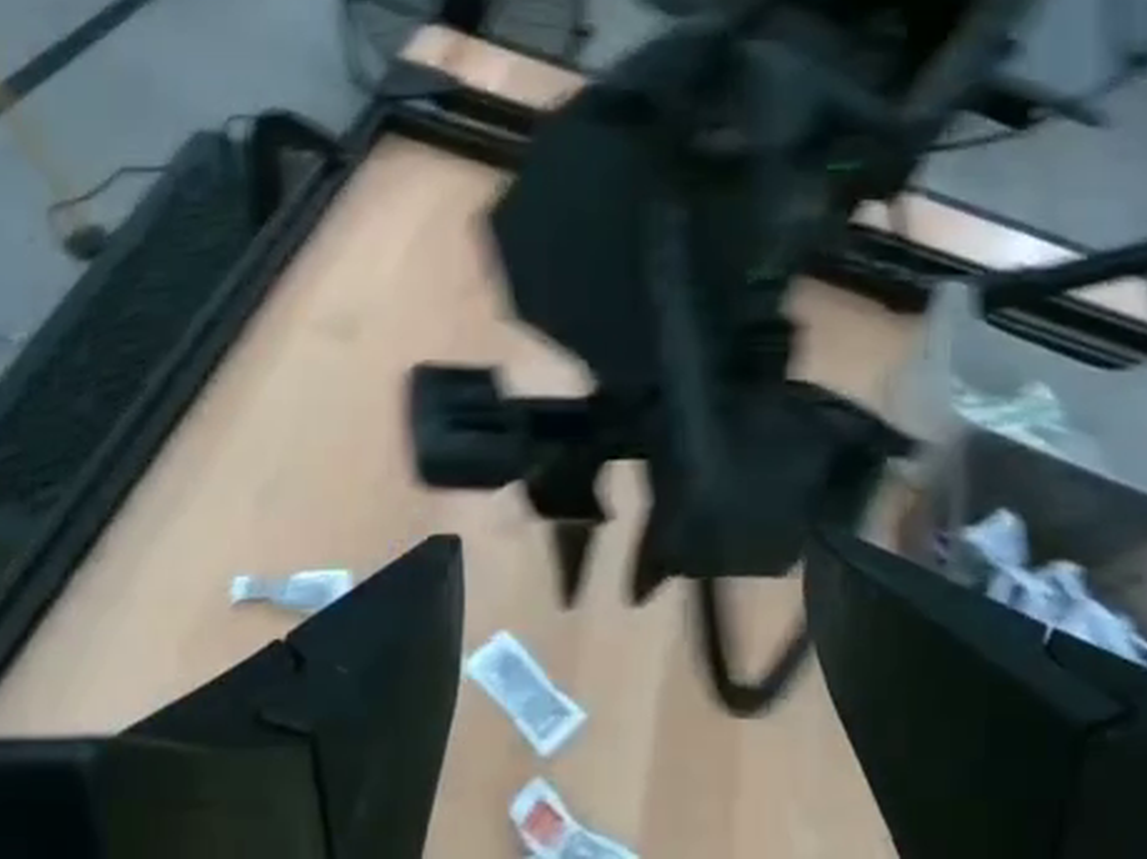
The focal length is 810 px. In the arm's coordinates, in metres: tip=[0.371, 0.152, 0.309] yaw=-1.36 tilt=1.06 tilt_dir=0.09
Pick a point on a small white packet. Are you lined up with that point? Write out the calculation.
Small white packet: at (501, 667)
Spot straight below the gripper: below the picture
Gap right in the picture: about 0.027 m
Gap up in the picture: about 0.114 m
Picture right, in the arm's axes = (cos(yaw), sin(yaw)) = (cos(-1.36), sin(-1.36)) = (0.209, -0.978)
Picture up, in the arm's axes = (-sin(yaw), cos(yaw)) = (0.978, 0.209)
Move = gap right * picture right + gap up * picture up = 0.027 * (0.209, -0.978) + 0.114 * (0.978, 0.209) = (0.117, -0.003) m
Goal = tip + move = (0.371, 0.152) + (0.117, -0.003) = (0.488, 0.149) m
Distance to move = sqrt(0.117^2 + (-0.003)^2) = 0.117 m
Lined up (within 0.02 m)? 0.117 >= 0.02, so no
